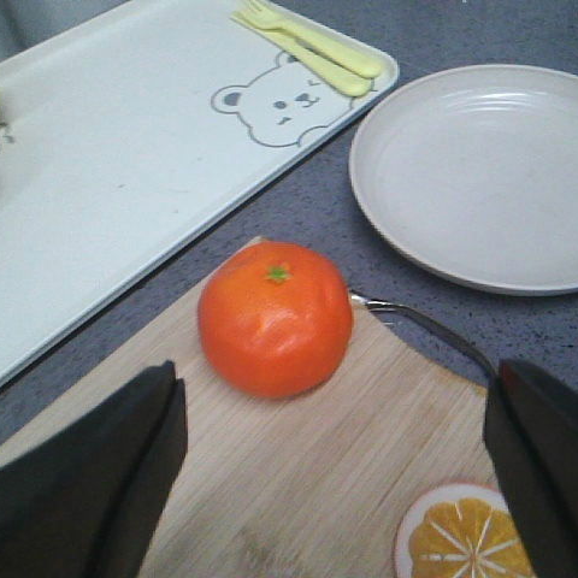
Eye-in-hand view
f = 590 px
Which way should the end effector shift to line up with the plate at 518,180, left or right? right
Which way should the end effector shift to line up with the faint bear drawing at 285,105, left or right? left
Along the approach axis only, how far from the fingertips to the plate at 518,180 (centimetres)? 28.1 centimetres
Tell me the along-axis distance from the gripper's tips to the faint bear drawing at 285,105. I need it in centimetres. 35.4 centimetres
